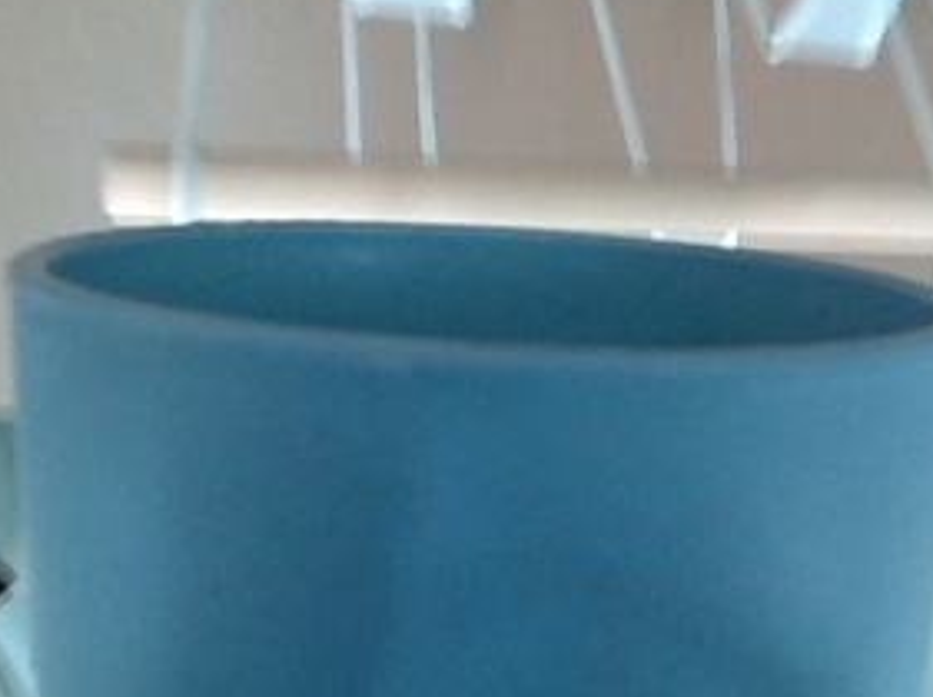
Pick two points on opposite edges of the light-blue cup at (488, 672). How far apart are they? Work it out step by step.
Real size ≈ 6.3 cm
Edges: (41, 672), (921, 672)
Apparent size = 921 - 41 = 880 px
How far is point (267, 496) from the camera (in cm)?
7.4
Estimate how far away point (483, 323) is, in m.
0.15
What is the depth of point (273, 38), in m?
0.43
